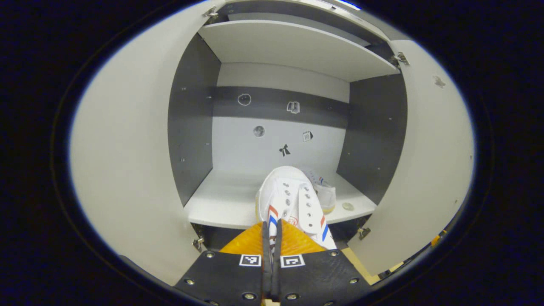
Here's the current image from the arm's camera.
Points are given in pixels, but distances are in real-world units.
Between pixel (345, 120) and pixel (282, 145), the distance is 332 mm.
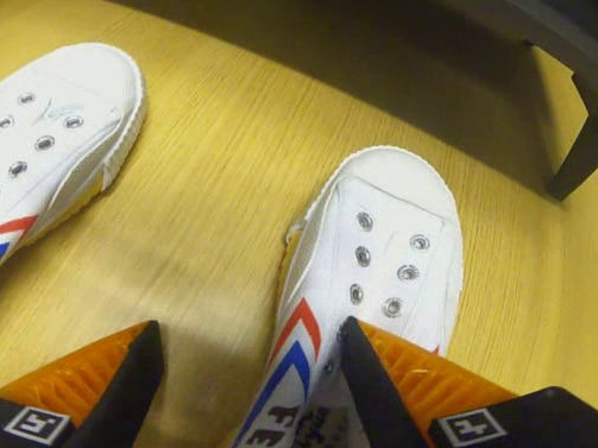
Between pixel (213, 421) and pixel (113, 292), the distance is 73 mm.
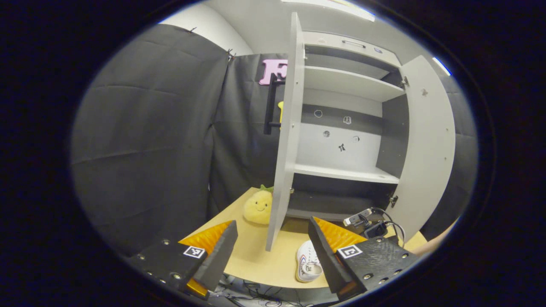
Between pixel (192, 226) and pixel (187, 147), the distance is 759 mm.
